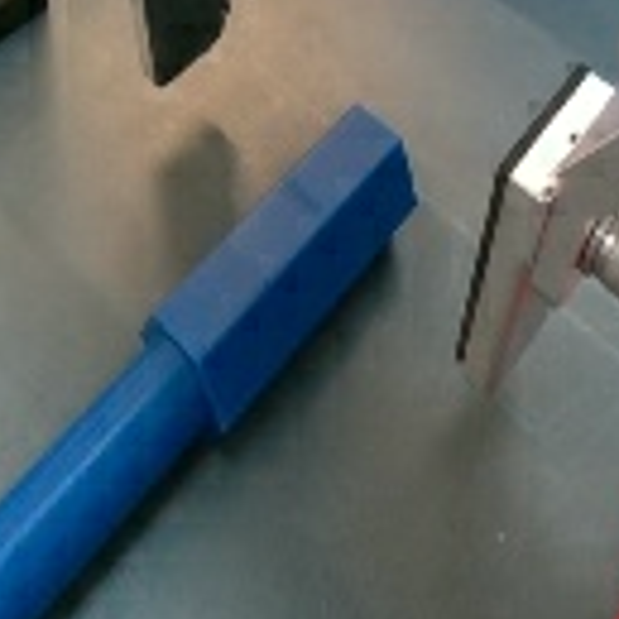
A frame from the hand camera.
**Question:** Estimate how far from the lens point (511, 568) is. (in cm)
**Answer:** Close to 12.8 centimetres.

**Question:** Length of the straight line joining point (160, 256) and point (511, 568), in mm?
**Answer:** It comes to 83 millimetres.

